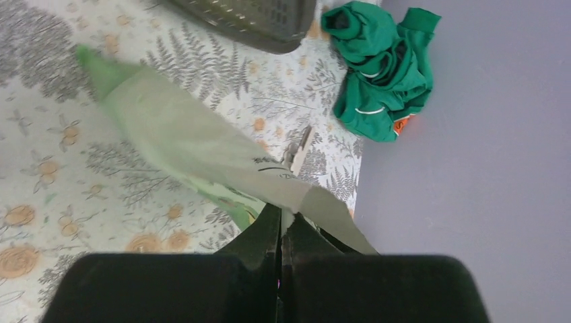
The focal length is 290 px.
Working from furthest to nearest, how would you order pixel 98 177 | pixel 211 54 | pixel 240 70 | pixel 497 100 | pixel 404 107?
pixel 404 107 > pixel 497 100 > pixel 240 70 > pixel 211 54 > pixel 98 177

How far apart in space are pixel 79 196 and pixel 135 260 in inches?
11.78

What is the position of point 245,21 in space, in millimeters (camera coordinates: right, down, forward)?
(-44, -151, 305)

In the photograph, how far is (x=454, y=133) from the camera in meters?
0.634

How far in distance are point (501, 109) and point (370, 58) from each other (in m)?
0.295

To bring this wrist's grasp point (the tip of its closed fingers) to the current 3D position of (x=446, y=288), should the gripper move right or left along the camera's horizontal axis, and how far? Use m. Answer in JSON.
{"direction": "right", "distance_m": 0.020}

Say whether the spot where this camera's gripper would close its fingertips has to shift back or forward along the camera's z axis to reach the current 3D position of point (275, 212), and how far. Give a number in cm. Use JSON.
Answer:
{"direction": "back", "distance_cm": 3.4}

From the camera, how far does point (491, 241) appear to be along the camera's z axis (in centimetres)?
58.0

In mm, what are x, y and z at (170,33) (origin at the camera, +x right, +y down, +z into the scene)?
(-129, -146, 319)

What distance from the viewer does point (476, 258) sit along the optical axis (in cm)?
59.4

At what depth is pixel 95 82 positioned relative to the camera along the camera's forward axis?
26.7 cm

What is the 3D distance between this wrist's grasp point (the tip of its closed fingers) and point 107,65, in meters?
0.232

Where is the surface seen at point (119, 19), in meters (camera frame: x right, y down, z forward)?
(-0.164, -0.143, 0.281)

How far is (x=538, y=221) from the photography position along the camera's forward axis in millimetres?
537

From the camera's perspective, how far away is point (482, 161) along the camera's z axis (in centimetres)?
59.8

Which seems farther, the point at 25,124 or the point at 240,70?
the point at 240,70

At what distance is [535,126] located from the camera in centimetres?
54.8

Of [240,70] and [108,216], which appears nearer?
[108,216]

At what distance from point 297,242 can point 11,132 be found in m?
0.275

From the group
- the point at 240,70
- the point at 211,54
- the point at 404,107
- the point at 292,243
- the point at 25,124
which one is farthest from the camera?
the point at 404,107

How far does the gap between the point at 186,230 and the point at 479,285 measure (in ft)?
1.944

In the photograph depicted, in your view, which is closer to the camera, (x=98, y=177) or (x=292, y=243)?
(x=292, y=243)

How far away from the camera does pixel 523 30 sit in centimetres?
56.8

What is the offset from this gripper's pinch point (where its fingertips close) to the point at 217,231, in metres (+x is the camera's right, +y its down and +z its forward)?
(-0.093, 0.073, 0.249)

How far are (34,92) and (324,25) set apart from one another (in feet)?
1.426

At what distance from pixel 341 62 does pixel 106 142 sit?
451mm

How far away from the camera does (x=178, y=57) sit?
329mm
